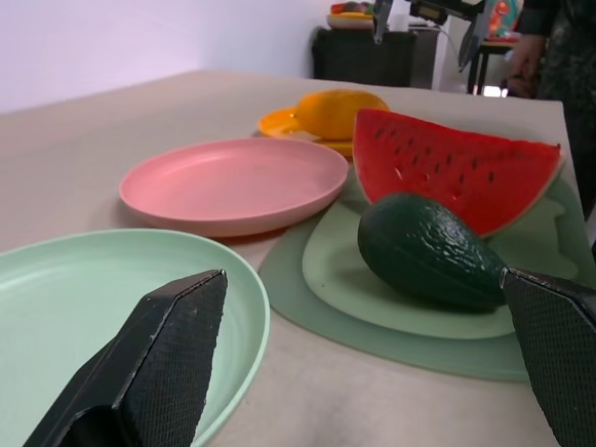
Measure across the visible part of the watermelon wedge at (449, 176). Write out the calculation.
Physical size ~ 13.8 cm
Edge pixels: (354, 157), (542, 195)
Size in pixels = sqrt((542 - 354)**2 + (195 - 157)**2) = 192 px
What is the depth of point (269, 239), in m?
0.293
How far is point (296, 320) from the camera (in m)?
0.222
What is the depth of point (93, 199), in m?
0.350
